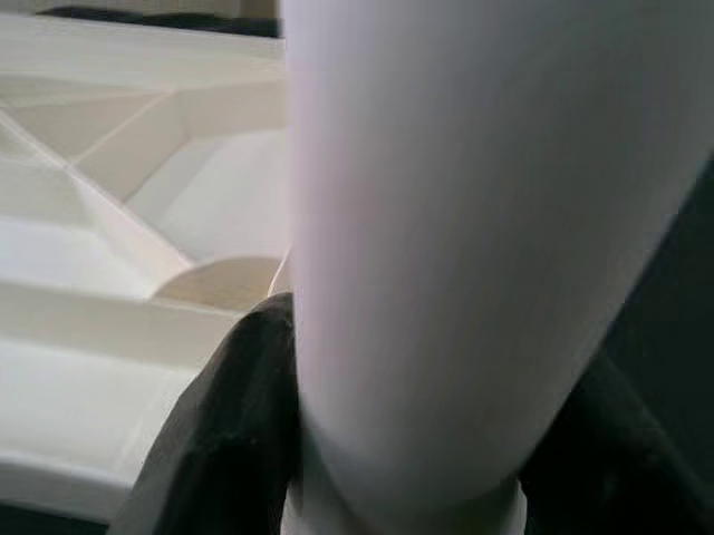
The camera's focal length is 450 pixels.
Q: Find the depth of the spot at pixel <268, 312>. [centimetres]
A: Depth: 7.0 centimetres.
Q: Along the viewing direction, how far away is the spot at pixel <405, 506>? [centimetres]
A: Looks like 6.0 centimetres.
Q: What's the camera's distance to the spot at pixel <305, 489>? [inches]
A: About 2.6 inches.
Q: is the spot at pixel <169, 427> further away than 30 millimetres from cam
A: Yes.
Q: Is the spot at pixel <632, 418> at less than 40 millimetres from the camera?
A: No.
